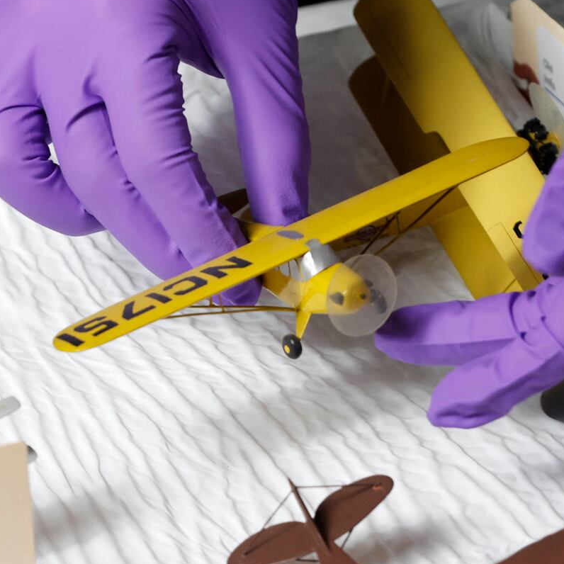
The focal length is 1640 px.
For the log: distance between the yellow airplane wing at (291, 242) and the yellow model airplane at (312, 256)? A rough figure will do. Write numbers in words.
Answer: One centimetre.
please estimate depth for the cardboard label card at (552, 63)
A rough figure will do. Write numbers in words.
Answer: Sixty centimetres.
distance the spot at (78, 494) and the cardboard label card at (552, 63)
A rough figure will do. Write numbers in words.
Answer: Twenty-four centimetres.
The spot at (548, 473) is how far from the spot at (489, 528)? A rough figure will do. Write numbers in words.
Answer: Three centimetres.
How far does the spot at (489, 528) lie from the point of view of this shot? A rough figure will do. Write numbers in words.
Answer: Forty-seven centimetres.
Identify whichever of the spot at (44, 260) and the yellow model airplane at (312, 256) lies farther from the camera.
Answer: The spot at (44, 260).
